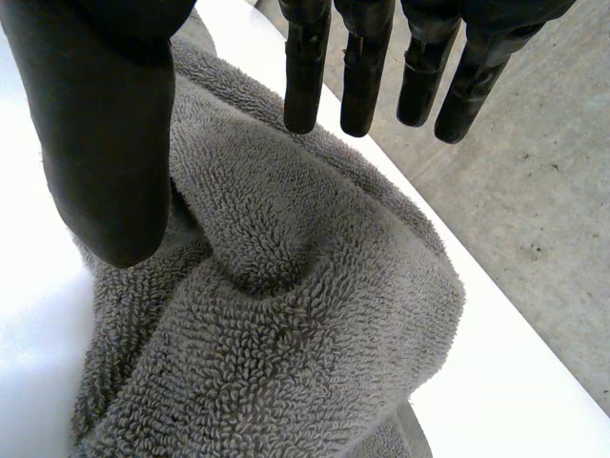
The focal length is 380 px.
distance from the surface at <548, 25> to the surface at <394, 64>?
Roughly 23.2 cm in a straight line.
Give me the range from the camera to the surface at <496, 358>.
Somewhere near 40.3 cm.
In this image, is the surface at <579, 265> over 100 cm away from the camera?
No
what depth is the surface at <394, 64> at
Roughly 66.6 cm from the viewpoint.
